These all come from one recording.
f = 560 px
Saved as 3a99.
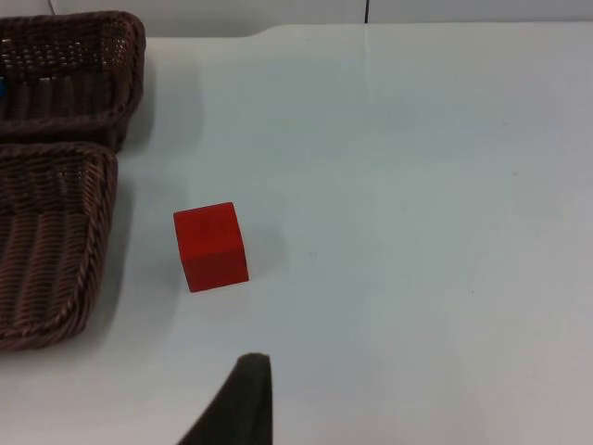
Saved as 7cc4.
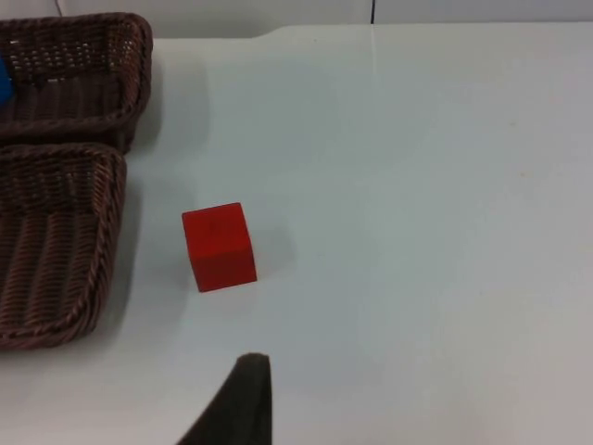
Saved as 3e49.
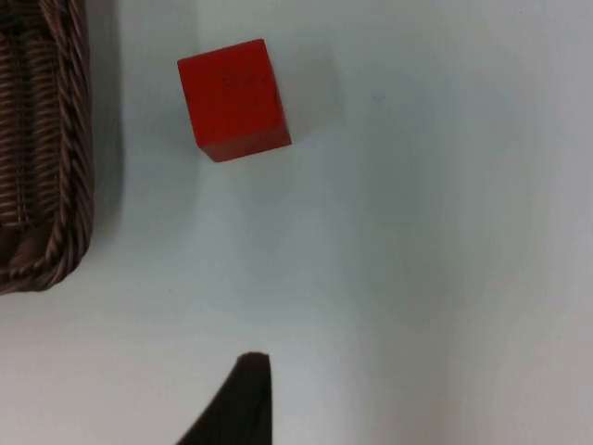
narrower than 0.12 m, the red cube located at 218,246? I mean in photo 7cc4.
Yes.

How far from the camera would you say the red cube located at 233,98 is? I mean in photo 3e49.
0.303 m.

